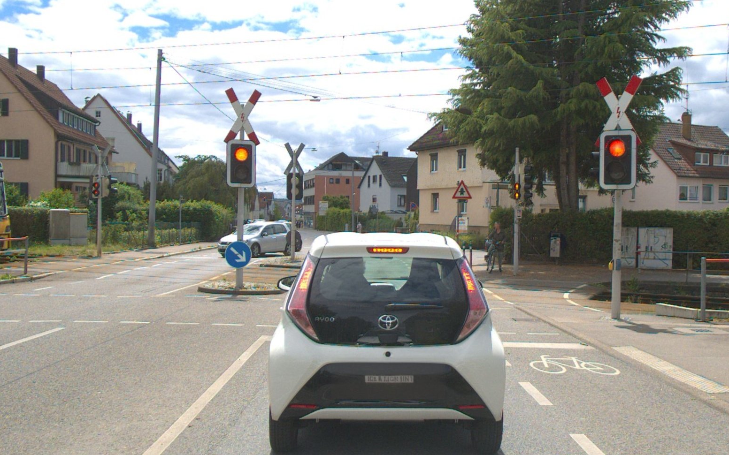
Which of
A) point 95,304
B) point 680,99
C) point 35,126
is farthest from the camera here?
point 35,126

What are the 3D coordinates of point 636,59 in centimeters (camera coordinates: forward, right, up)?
(2753, 999, 587)

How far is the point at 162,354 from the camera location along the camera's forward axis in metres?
8.98

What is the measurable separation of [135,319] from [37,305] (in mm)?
3227

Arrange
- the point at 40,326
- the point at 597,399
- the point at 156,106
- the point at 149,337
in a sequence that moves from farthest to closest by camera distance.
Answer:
1. the point at 156,106
2. the point at 40,326
3. the point at 149,337
4. the point at 597,399

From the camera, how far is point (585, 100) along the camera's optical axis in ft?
81.5

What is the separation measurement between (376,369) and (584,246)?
2405 cm

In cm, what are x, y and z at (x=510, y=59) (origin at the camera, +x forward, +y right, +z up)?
(2653, 515, 565)

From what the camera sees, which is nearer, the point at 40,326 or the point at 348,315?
the point at 348,315

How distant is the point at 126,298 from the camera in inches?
614

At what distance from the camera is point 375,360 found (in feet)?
16.1

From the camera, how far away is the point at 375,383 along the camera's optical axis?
4.84 meters

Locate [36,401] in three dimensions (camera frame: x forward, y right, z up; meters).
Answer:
(6.65, -2.83, -1.44)

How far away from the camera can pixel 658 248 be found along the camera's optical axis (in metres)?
26.0

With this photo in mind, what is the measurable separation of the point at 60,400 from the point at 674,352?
7.08m

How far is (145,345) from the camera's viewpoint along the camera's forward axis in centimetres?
966

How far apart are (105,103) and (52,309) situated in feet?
234

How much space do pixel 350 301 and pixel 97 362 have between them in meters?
4.55

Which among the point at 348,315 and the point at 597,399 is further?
the point at 597,399

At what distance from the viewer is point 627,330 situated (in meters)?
11.7

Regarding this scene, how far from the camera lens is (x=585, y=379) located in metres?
7.88

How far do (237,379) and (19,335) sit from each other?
455cm

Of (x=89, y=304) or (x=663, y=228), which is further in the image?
(x=663, y=228)
